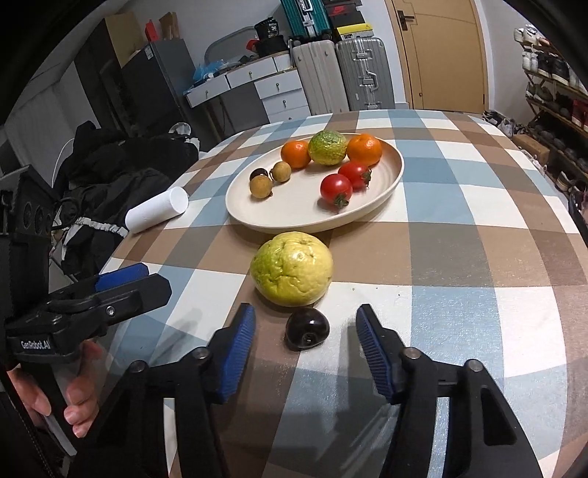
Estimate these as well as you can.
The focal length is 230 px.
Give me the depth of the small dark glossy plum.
12.7 cm
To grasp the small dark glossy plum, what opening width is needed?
2.7 cm
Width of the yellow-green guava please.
5.1 cm
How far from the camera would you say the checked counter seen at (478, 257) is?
14.3 cm
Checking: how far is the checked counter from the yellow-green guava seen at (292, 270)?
14.8 cm
